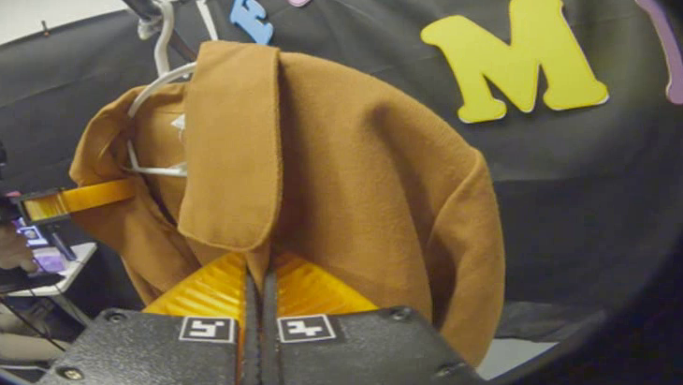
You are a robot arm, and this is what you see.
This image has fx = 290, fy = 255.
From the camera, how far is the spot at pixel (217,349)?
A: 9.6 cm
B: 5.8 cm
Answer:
B: 5.8 cm
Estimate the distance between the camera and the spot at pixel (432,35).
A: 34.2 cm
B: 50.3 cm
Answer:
B: 50.3 cm
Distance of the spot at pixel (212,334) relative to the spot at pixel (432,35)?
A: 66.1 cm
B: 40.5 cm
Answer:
A: 66.1 cm
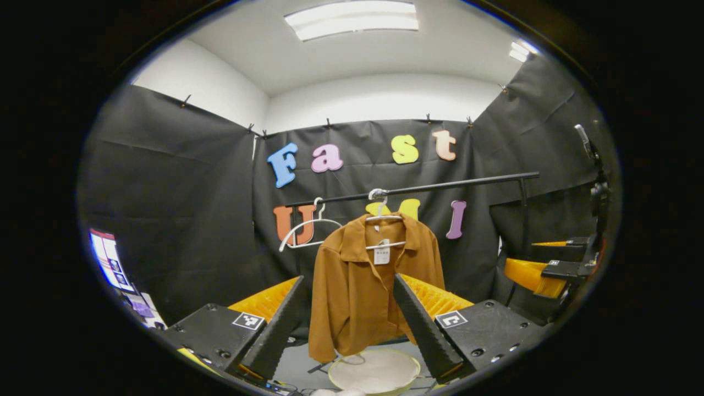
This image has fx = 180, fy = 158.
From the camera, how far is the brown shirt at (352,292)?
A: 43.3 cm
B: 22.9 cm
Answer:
A: 43.3 cm
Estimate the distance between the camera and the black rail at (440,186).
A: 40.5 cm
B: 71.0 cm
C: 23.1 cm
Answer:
A: 40.5 cm
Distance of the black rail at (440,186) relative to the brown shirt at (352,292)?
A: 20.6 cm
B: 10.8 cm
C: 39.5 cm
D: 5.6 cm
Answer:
C: 39.5 cm
